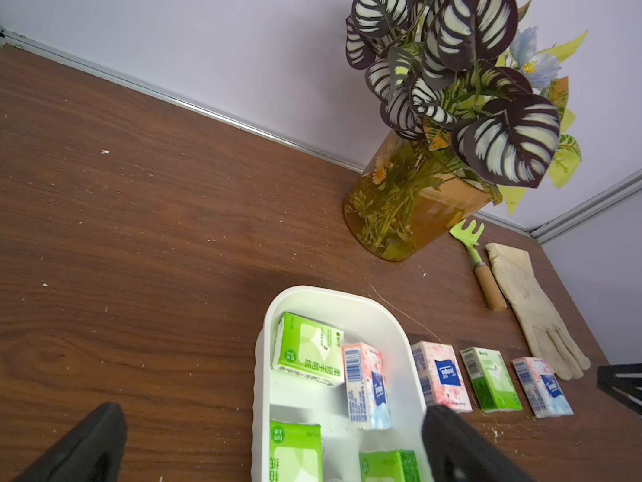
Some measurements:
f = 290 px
| the green packet located at (402, 459) left/right of gripper | Right |
| up/down move to align with the green packet located at (402, 459) (tool frame) | 186 millimeters down |
| left/right shift for the white storage box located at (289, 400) | 10 millimeters to the right |
| remaining stroke from the gripper tips to the white storage box | 137 millimeters |
